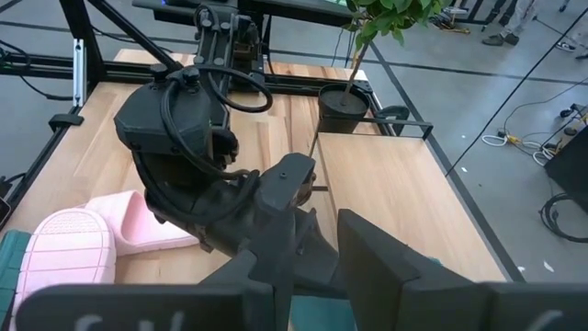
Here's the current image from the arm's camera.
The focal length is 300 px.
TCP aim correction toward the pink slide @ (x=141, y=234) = left by 24.0 cm, then down by 20.2 cm
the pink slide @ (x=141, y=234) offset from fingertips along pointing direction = 29.3 cm
